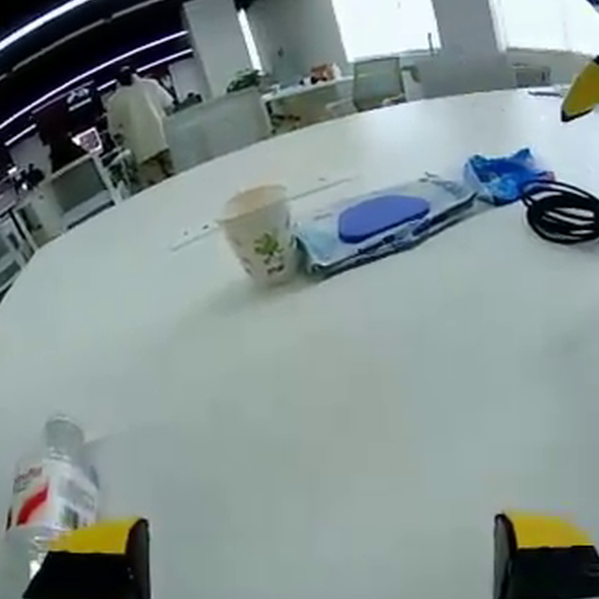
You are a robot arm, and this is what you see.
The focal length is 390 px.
In the picture, would the blue lid near (x=380, y=220) be moved right or left to get to the paper cup near (x=257, y=231)?
left
width of the paper cup near (x=257, y=231) less than 10 cm? Answer yes or no.
yes
If the gripper picked up the blue packet near (x=507, y=174), would it bring it closer to the camera or farther from the camera to place it at the red label near (x=46, y=483)?
closer
Which way, left or right, should the blue lid near (x=380, y=220) be dragged across the image to reach the blue packet near (x=507, y=174)?
right
In this photo, would you say the red label near (x=46, y=483) is down or up from the blue lid near (x=380, y=220)?
down
If you use the red label near (x=46, y=483) as a reference, is the blue packet near (x=507, y=174) on the left or the right in the photo?
right
